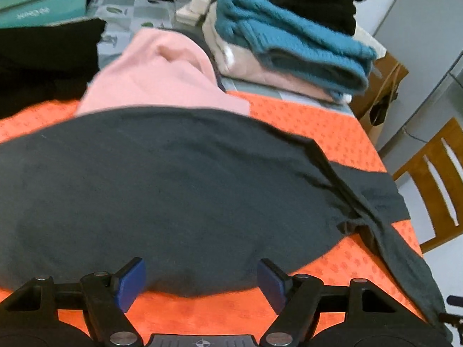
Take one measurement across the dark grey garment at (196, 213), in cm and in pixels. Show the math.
True size ≈ 17.5 cm
Opposite edges: (189, 295), (207, 109)
Size in the image = √((207 − 189)² + (295 − 109)²) = 187 px
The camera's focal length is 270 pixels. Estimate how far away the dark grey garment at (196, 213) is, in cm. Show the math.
Distance from the camera = focal length × true size / size in the image = 270 × 17.5 / 187 = 25.3 cm
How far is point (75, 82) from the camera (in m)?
0.32
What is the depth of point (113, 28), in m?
0.48
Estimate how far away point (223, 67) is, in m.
0.43
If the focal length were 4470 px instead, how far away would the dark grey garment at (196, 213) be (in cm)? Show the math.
Distance from the camera = focal length × true size / size in the image = 4470 × 17.5 / 187 = 418.3 cm
